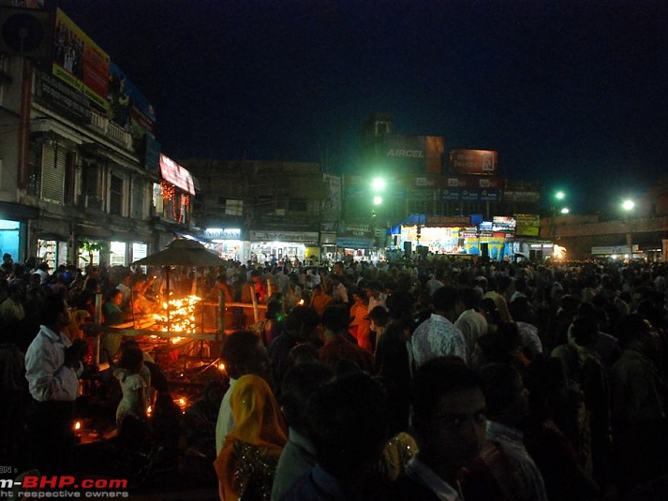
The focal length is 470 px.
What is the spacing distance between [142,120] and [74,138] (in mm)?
10724

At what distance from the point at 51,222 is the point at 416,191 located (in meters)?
41.7

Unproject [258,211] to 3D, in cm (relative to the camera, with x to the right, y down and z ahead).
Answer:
(-644, -334, 3950)

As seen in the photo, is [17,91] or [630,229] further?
[630,229]

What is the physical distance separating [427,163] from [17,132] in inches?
1774

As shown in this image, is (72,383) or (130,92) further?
(130,92)

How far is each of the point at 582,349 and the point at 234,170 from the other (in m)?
38.0

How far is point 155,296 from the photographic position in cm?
1154

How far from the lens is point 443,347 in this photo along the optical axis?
452cm

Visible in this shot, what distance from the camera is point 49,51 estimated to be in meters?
14.6

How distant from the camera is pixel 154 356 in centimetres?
779

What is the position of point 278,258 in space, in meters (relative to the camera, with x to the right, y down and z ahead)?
(-4.25, 0.64, 35.78)

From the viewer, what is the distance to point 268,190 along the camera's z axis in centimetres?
3989

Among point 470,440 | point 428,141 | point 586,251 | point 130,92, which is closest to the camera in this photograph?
point 470,440

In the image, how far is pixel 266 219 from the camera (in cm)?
3708

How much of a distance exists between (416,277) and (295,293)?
605 centimetres

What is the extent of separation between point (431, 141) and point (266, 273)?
43438mm

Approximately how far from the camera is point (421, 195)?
173ft

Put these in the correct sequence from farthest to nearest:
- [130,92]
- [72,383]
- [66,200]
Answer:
[130,92] > [66,200] > [72,383]

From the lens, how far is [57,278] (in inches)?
411

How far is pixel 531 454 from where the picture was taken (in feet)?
8.18

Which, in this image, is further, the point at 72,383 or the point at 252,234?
the point at 252,234

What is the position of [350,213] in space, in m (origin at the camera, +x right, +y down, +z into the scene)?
(1.79, -3.90, 49.85)
